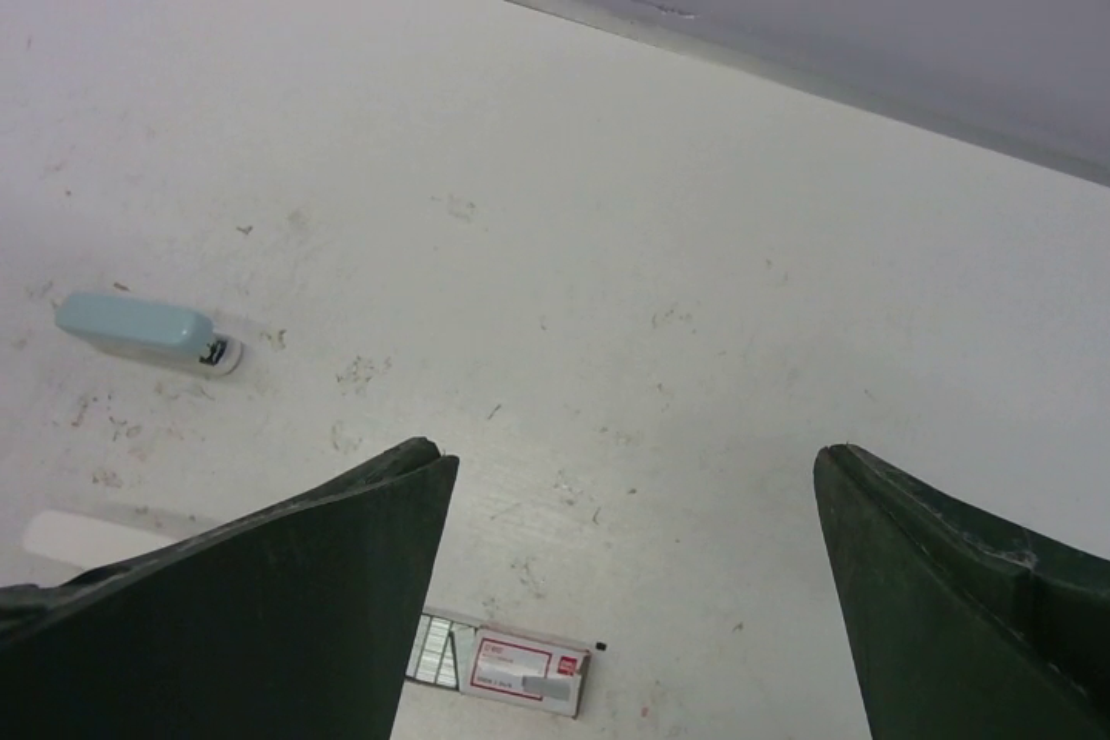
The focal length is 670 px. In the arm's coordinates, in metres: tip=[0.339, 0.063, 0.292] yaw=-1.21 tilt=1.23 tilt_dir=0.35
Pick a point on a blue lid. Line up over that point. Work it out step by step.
Blue lid: pixel (116, 319)
Where the gripper would land: (628, 560)
Gap right in the picture ≈ -0.328 m
Gap up in the picture ≈ 0.143 m
Picture right, in the arm's axes = (cos(yaw), sin(yaw)) = (cos(-1.21), sin(-1.21)) = (0.353, -0.936)
Picture up, in the arm's axes = (-sin(yaw), cos(yaw)) = (0.936, 0.353)
Move = gap right × picture right + gap up × picture up = -0.328 × (0.353, -0.936) + 0.143 × (0.936, 0.353) = (0.018, 0.357) m
Target = tip + move = (0.339, 0.063) + (0.018, 0.357) = (0.357, 0.420) m
Length of the move = √(0.018² + 0.357²) = 0.357 m
Lined up before the move (within 0.02 m)? 0.357 ≥ 0.02, so no
